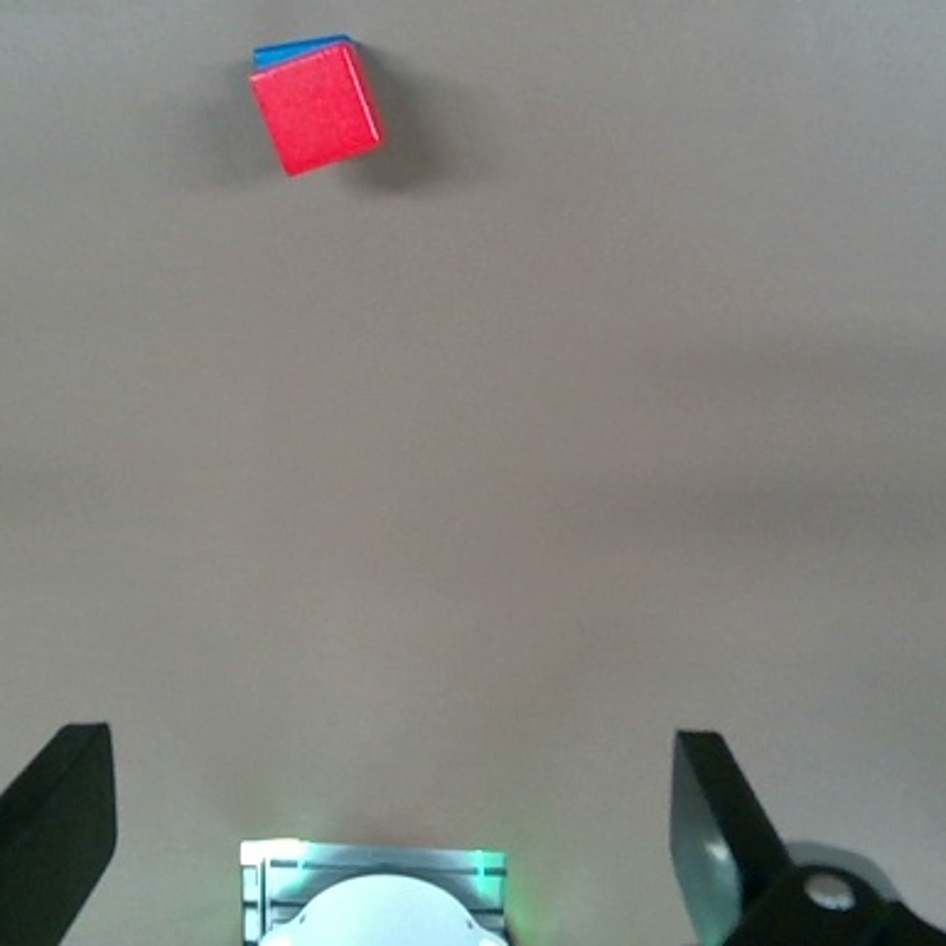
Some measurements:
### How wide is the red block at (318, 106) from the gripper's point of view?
Roughly 5.2 cm.

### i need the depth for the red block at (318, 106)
Roughly 46.1 cm.

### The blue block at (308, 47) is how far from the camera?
Roughly 47.7 cm.

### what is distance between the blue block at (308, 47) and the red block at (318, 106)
Roughly 4.0 cm.

